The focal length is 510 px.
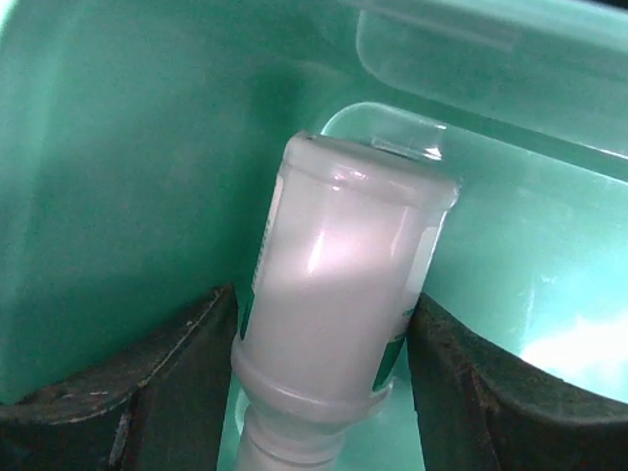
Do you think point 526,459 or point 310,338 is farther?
point 310,338

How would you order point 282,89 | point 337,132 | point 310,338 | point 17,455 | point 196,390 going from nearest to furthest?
point 17,455 < point 196,390 < point 310,338 < point 282,89 < point 337,132

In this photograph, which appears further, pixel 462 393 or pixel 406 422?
pixel 406 422

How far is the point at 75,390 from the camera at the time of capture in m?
0.075

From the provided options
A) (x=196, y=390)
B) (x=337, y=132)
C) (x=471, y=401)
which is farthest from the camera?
(x=337, y=132)

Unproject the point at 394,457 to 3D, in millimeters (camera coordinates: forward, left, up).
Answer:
(183, -29, -80)

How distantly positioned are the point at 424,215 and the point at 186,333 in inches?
2.26

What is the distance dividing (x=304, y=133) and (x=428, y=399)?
67 millimetres

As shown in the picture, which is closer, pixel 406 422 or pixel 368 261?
pixel 368 261

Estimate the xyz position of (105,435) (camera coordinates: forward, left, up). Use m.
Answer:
(0.058, 0.024, -0.023)

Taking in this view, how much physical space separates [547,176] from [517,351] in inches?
2.23

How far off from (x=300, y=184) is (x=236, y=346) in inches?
1.84

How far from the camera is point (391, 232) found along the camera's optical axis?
0.114 meters

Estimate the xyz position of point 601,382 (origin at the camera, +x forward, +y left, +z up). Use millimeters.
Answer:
(157, -90, -46)

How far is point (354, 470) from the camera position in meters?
0.189

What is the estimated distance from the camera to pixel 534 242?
157 mm

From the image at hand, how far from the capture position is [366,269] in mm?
115

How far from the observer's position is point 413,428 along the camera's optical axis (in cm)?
17.9

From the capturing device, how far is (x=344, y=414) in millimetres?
123

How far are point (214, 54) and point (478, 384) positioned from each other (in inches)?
3.43

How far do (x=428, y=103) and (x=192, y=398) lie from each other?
0.367 ft

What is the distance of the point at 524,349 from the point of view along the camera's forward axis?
0.162 m

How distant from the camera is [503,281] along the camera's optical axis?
16.1 centimetres
